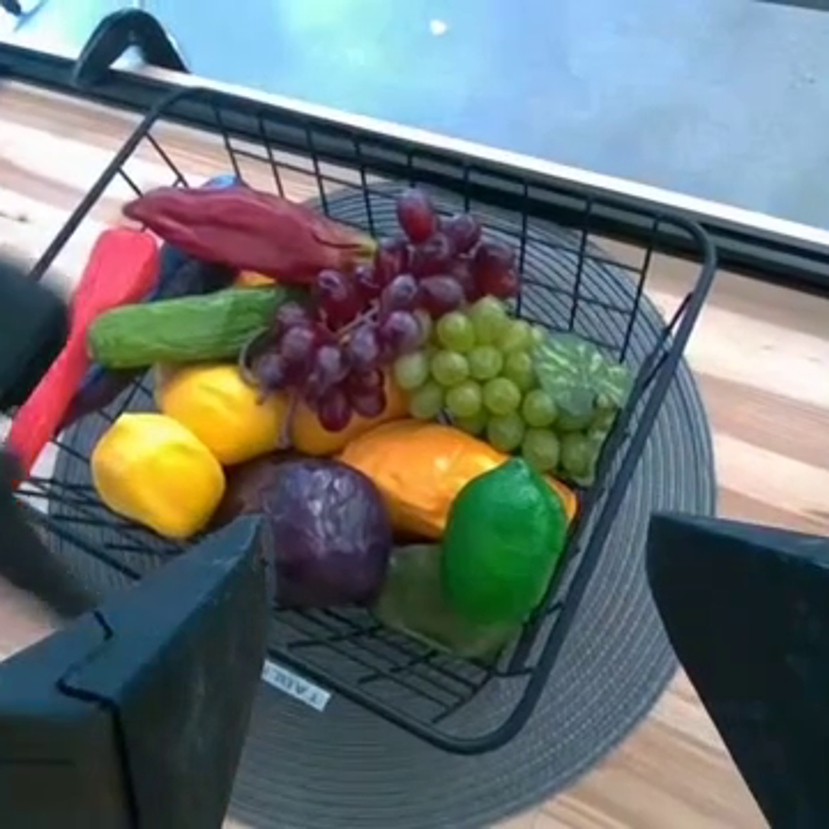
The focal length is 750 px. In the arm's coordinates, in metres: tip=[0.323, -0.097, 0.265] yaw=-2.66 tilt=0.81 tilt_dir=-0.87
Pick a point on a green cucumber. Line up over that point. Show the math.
Green cucumber: at (187, 330)
Where the gripper would land: (530, 662)
Gap right in the image ≈ -0.152 m
Gap up in the image ≈ 0.156 m
Image right, in the arm's axes = (cos(yaw), sin(yaw)) = (cos(-2.66), sin(-2.66)) = (-0.886, -0.463)
Image up, in the arm's axes = (-sin(yaw), cos(yaw)) = (0.463, -0.886)
Move = gap right × image right + gap up × image up = -0.152 × (-0.886, -0.463) + 0.156 × (0.463, -0.886) = (0.207, -0.068) m
Goal = tip + move = (0.323, -0.097) + (0.207, -0.068) = (0.530, -0.165) m
Length of the move = √(0.207² + (-0.068)²) = 0.218 m
Already lined up (within 0.02 m)? 0.218 ≥ 0.02, so no
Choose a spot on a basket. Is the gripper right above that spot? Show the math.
Basket: at (588, 238)
Where the gripper would land: (530, 662)
Gap right in the image ≈ 0.044 m
Gap up in the image ≈ 0.260 m
Image right, in the arm's axes = (cos(yaw), sin(yaw)) = (cos(-2.66), sin(-2.66)) = (-0.886, -0.463)
Image up, in the arm's axes = (-sin(yaw), cos(yaw)) = (0.463, -0.886)
Move = gap right × image right + gap up × image up = 0.044 × (-0.886, -0.463) + 0.260 × (0.463, -0.886) = (0.081, -0.251) m
Goal = tip + move = (0.323, -0.097) + (0.081, -0.251) = (0.404, -0.348) m
Length of the move = √(0.081² + (-0.251)²) = 0.264 m
Lined up (within 0.02 m)? 0.264 ≥ 0.02, so no
